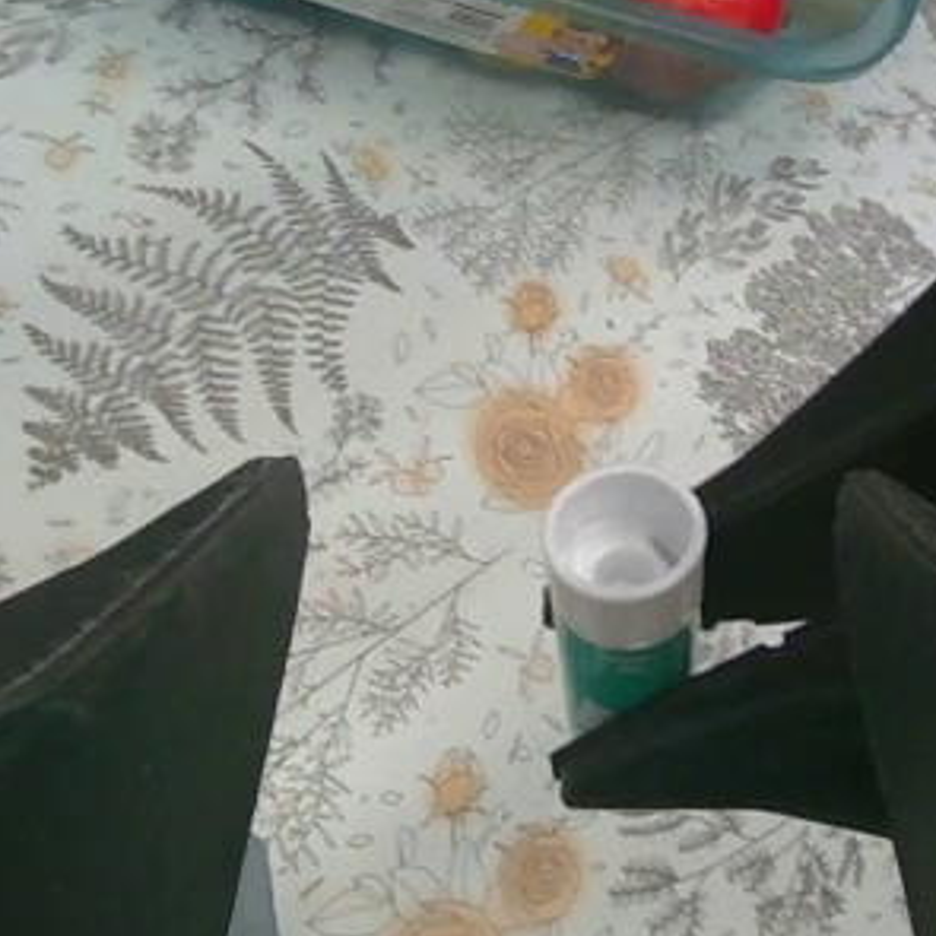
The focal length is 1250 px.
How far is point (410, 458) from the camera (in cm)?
42.8
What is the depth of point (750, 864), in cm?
42.1
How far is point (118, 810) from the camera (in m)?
0.090
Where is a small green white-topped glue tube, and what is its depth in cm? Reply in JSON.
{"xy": [626, 531], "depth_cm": 15.7}
